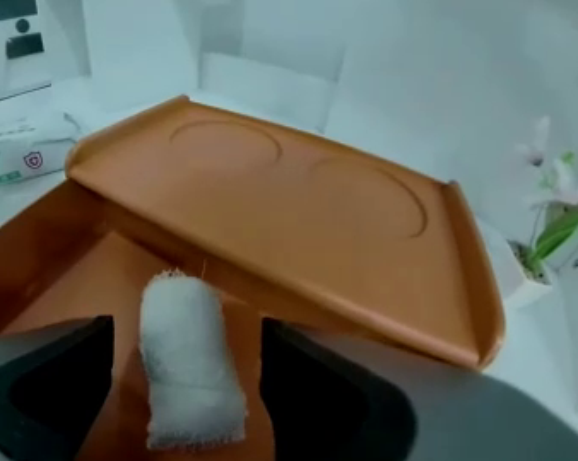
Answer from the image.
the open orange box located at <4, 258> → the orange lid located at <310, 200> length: 17.8cm
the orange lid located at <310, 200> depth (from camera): 15.2cm
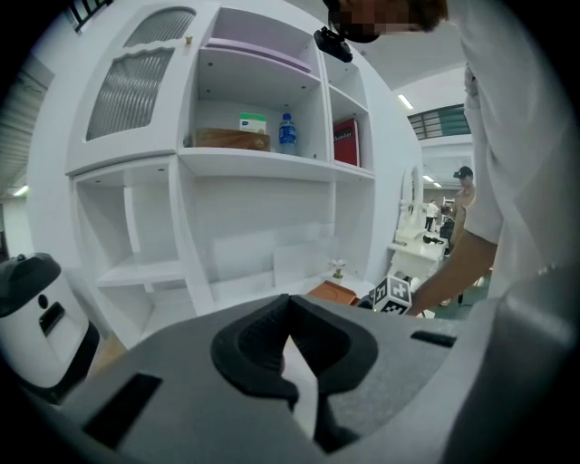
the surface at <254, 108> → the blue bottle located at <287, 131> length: 21.2cm
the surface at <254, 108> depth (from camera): 45.8cm
